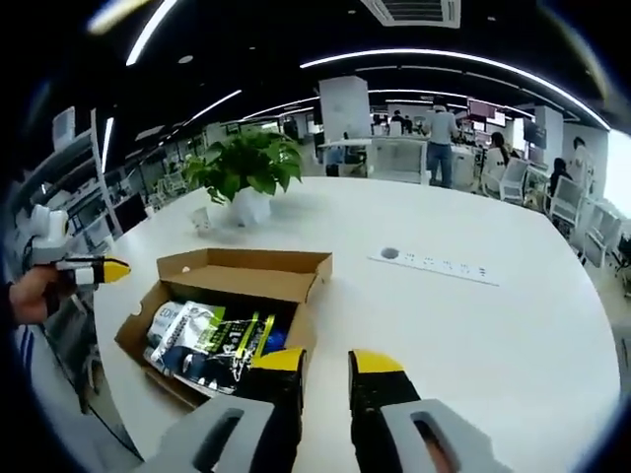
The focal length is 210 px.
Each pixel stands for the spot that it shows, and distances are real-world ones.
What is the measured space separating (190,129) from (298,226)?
20.514ft

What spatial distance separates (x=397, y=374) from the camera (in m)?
0.075

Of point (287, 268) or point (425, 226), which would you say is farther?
point (425, 226)

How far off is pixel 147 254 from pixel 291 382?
2.806ft

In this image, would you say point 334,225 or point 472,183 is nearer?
point 334,225

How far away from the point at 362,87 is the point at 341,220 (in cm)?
568.0

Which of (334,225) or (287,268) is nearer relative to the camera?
(287,268)

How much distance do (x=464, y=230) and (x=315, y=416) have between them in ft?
1.841

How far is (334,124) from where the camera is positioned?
15.351 feet

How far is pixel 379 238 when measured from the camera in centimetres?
49.2

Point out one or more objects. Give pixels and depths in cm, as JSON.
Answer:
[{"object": "open lid", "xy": [246, 266], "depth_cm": 41.6}, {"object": "white table", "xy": [474, 335], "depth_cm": 24.0}, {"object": "soft bags", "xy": [211, 340], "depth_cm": 21.5}, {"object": "flat white power strip", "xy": [434, 265], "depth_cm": 38.8}]

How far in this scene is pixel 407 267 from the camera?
39.4 cm

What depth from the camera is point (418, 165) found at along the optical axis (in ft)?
4.906

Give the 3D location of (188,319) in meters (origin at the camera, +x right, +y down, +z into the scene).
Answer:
(-0.197, 0.095, 0.242)

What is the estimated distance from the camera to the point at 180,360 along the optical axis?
18.5 cm

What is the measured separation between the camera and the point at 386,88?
14.132ft

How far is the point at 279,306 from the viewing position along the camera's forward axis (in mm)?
245

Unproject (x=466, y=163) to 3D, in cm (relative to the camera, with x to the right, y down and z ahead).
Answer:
(194.3, -125.0, 219.5)
